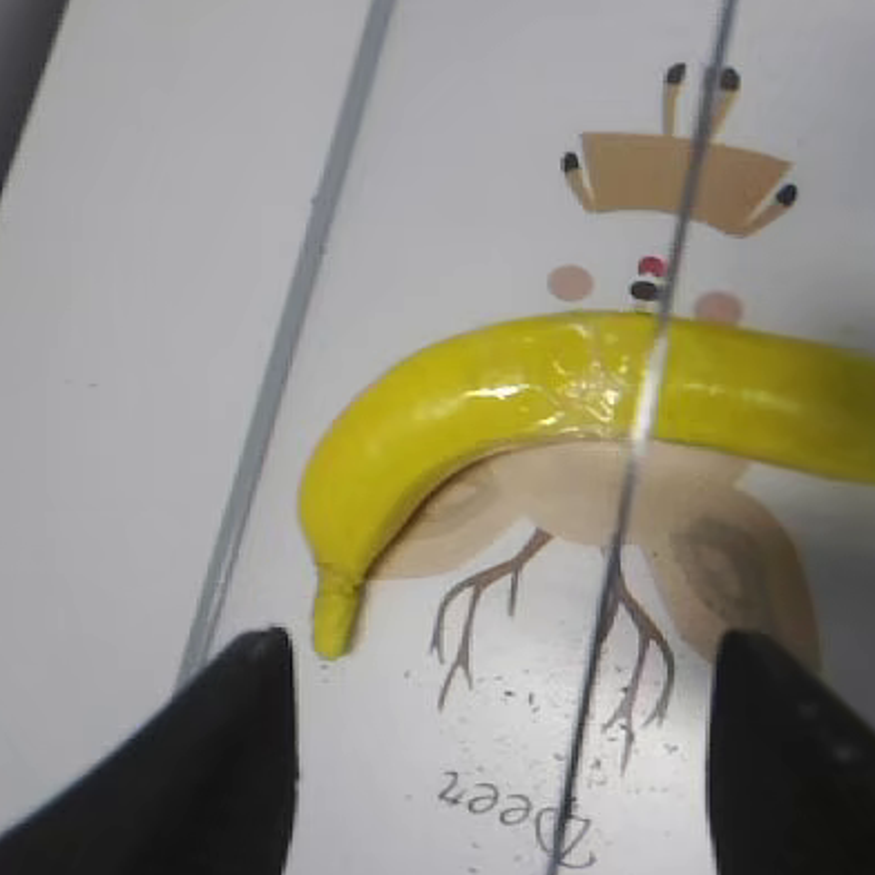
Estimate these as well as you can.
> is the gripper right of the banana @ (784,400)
Nope
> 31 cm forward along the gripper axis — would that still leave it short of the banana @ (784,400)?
Nope
